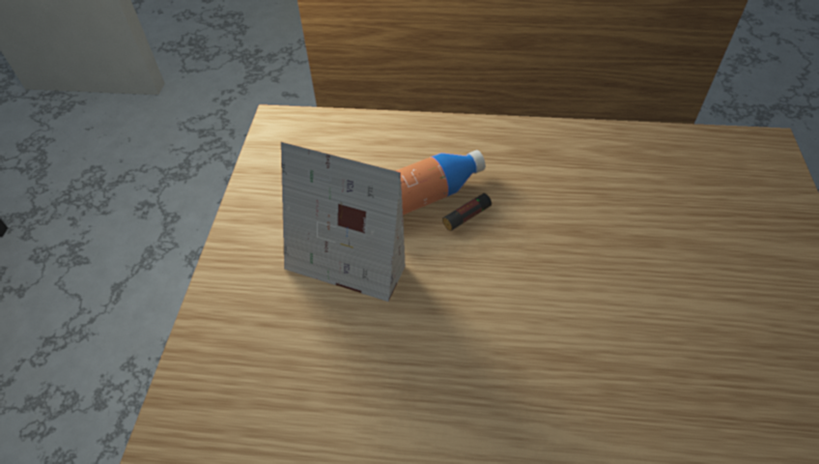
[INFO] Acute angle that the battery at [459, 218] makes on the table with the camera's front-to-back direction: 54 deg
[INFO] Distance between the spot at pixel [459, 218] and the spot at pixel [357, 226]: 15.9 cm
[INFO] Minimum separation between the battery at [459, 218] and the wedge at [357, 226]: 7.9 cm
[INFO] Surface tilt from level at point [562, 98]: 90 deg
